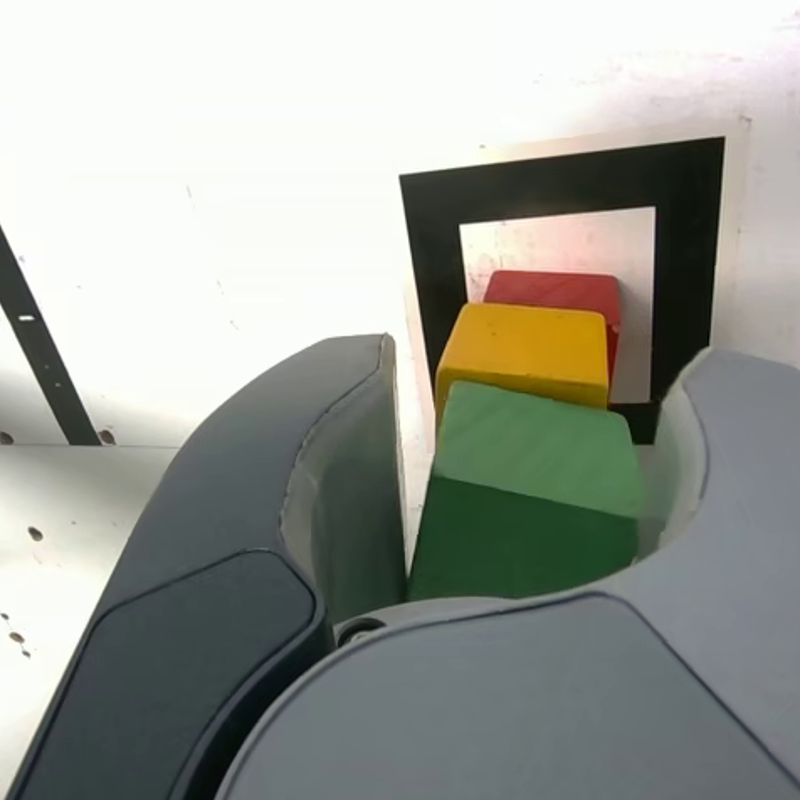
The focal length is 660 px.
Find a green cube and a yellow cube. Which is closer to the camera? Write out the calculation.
Green cube: pixel (523, 442), depth: about 13.3 cm
Yellow cube: pixel (531, 350), depth: about 16.3 cm
Depths: 13.3 < 16.3
Closer: green cube
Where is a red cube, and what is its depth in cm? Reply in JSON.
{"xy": [538, 289], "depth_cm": 21.3}
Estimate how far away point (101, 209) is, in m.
0.25
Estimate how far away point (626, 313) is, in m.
0.22
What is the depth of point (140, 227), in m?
0.25
